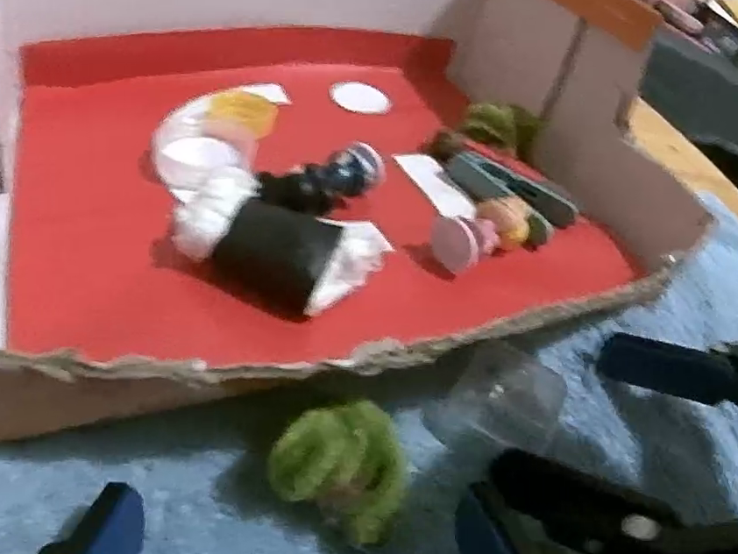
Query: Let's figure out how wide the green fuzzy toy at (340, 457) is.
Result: The real-world width of the green fuzzy toy at (340, 457) is close to 3.3 cm.
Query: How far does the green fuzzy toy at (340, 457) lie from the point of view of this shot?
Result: Seen from the camera, the green fuzzy toy at (340, 457) lies at a depth of 11.8 cm.
